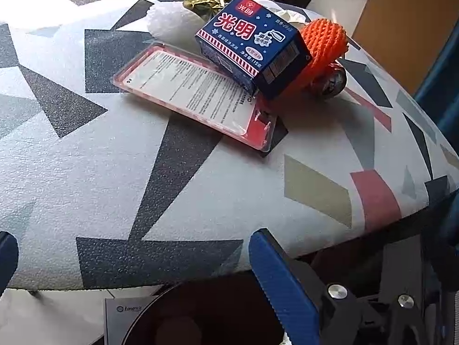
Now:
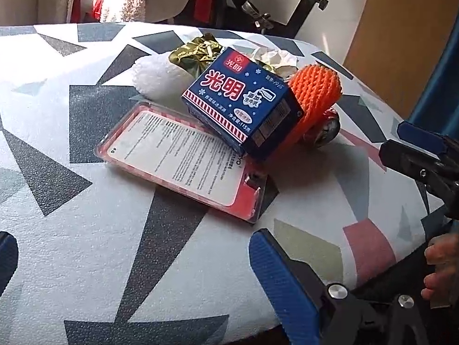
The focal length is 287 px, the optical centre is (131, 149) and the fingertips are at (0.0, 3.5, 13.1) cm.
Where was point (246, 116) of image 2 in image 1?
[257, 53]
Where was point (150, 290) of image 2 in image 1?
[165, 209]
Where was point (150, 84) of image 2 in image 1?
[164, 28]
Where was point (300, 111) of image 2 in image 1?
[309, 56]
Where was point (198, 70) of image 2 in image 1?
[210, 15]
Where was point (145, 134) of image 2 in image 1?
[159, 70]
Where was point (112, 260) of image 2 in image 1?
[126, 179]
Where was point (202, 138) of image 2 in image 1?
[214, 77]
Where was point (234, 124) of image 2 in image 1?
[246, 60]
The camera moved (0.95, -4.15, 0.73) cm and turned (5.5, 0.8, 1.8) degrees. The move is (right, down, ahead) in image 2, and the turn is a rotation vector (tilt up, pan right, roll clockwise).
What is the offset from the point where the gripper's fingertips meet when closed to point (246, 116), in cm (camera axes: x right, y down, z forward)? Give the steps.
Same point in image 1: (257, 53)
Lens distortion: too large to triangulate
Estimated depth ≈ 25.4 cm
Right of the camera ≈ 10.9 cm
Down from the camera ≈ -3.2 cm
Offset = (right, down, depth) − fingertips = (10.9, -3.2, 25.4) − (0.0, 3.5, 13.1) = (10.9, -6.7, 12.3) cm
Between the fingers? no
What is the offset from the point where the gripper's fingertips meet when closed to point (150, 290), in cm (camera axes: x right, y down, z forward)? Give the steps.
Same point in image 1: (165, 209)
Lens distortion: too large to triangulate
Estimated depth ≈ 19.4 cm
Right of the camera ≈ 1.4 cm
Down from the camera ≈ 10.4 cm
Offset = (right, down, depth) − fingertips = (1.4, 10.4, 19.4) − (0.0, 3.5, 13.1) = (1.4, 6.9, 6.3) cm
Between the fingers? no
